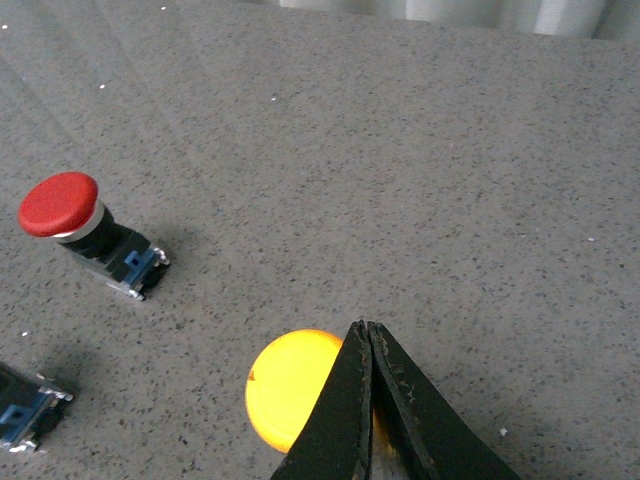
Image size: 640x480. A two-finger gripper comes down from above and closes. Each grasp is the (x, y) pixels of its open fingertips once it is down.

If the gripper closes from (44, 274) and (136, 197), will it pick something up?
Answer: Yes

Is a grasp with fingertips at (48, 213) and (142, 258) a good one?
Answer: Yes

